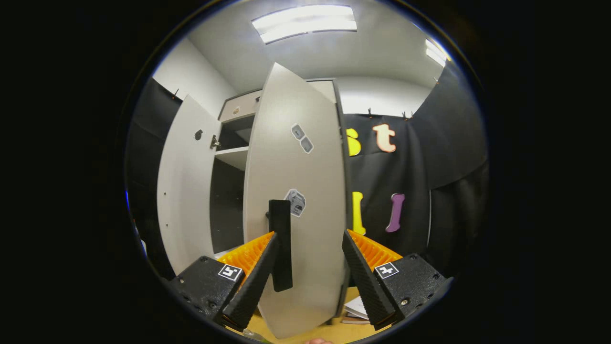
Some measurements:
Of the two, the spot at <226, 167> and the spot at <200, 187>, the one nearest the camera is the spot at <200, 187>.
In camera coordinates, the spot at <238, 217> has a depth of 66 cm.
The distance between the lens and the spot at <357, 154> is 82 cm.
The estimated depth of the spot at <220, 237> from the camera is 49 cm.
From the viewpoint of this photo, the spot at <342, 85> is 107 cm away.
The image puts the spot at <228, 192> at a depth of 60 cm.
